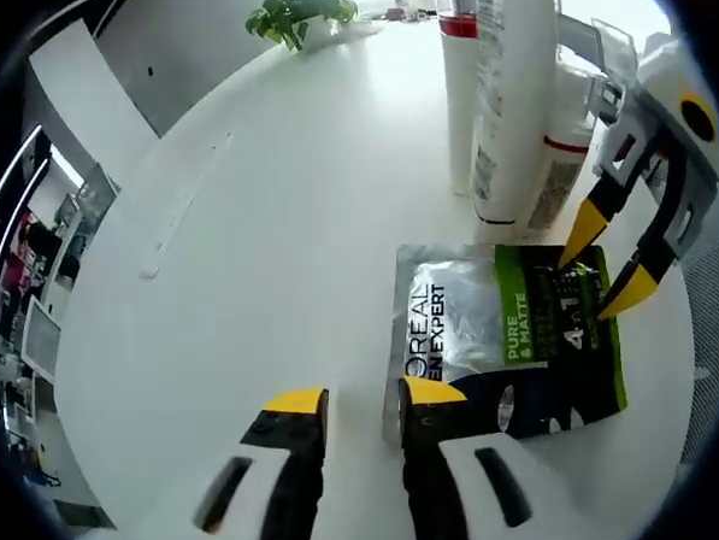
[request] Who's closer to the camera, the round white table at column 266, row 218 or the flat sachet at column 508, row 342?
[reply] The flat sachet.
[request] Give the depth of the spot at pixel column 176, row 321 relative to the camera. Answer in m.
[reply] About 0.187 m.
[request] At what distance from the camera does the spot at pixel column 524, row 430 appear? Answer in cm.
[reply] About 9.4 cm.
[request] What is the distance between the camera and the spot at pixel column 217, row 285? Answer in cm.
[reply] About 19.3 cm.
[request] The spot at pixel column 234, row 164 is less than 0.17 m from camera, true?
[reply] No.
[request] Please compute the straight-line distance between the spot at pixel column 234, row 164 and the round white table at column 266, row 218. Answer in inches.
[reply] About 5.7 in.
